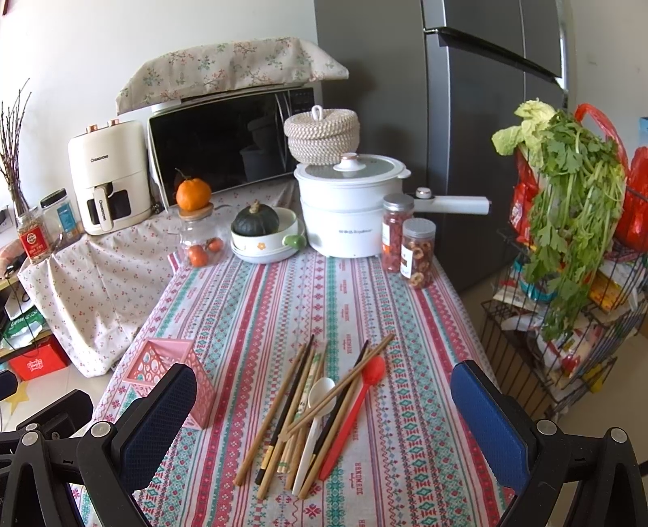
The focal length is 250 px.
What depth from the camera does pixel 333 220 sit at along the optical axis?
59.5 centimetres

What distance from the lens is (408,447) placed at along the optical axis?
29.5cm

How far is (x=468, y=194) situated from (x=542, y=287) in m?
0.405

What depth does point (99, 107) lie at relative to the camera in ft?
2.214

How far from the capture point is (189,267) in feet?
2.220

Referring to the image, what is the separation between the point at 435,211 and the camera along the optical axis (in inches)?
25.15

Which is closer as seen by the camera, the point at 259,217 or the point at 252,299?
the point at 252,299

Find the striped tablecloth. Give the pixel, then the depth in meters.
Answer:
(259, 307), 0.541 meters

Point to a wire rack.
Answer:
(567, 357)

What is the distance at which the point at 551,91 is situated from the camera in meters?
0.811

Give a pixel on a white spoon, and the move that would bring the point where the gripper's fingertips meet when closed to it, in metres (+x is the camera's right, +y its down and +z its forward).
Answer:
(314, 417), offset (-0.015, 0.139, 0.204)

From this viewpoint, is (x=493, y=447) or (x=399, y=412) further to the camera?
(x=399, y=412)

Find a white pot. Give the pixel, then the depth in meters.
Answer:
[350,211], 0.574 meters

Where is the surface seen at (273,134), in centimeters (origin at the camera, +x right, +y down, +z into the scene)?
(-14.4, -38.6, 76.5)

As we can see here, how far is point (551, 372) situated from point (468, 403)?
1.737 feet

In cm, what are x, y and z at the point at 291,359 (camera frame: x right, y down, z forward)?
(-5.0, 13.0, 43.7)

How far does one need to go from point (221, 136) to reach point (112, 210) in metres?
0.364

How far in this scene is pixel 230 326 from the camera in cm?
50.2

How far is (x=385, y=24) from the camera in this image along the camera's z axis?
2.029ft

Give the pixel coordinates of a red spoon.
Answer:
(357, 410)

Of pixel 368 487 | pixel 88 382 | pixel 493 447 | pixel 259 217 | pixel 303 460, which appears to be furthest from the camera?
pixel 88 382

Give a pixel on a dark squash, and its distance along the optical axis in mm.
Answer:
[256,220], 633 mm

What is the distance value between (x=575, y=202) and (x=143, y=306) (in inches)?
40.60
